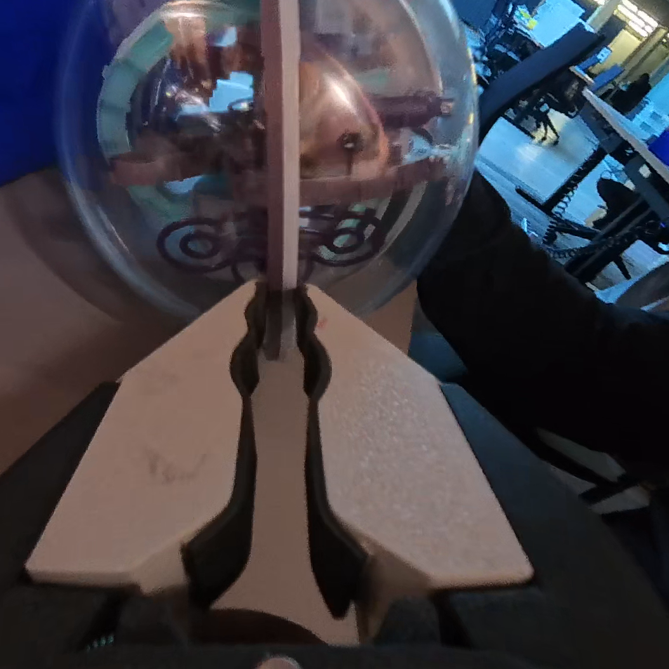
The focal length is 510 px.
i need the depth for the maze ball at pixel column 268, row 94 11.3 centimeters
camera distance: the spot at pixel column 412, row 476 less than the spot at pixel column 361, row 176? yes
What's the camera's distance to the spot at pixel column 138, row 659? 5.0 centimeters
